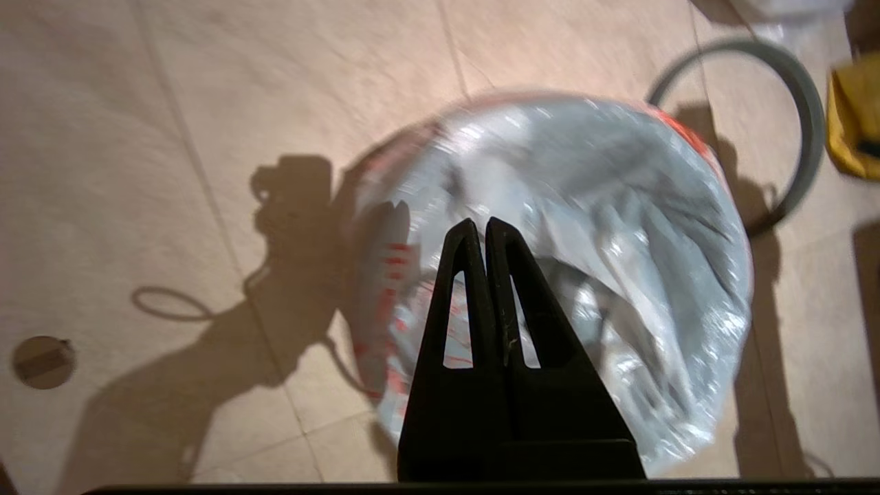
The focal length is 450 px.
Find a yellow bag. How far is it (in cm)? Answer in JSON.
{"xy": [854, 84], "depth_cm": 53.3}
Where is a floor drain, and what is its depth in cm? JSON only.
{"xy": [44, 361], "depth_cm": 48.8}
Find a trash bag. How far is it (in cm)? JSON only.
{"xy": [575, 166], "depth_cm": 28.2}
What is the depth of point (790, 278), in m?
0.59
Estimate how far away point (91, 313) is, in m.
0.49
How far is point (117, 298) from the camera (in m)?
0.49
